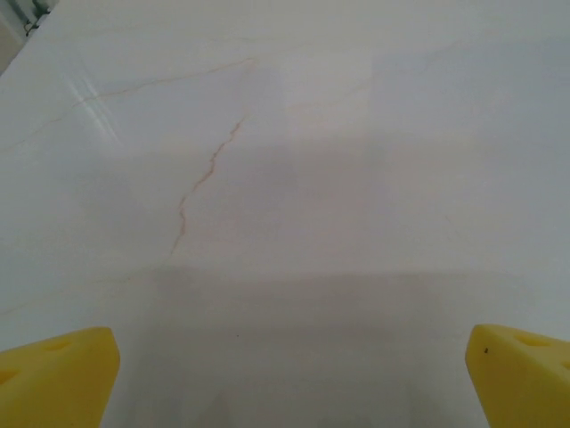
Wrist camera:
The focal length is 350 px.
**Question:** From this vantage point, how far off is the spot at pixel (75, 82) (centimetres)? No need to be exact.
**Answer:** around 27cm

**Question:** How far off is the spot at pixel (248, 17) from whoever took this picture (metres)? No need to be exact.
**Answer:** around 0.29m

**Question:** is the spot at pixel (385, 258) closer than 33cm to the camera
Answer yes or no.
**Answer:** yes

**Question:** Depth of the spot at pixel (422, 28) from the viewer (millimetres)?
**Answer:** around 251mm

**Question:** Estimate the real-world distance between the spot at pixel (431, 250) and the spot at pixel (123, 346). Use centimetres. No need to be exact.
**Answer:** around 14cm

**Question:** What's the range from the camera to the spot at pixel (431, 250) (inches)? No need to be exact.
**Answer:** around 6in

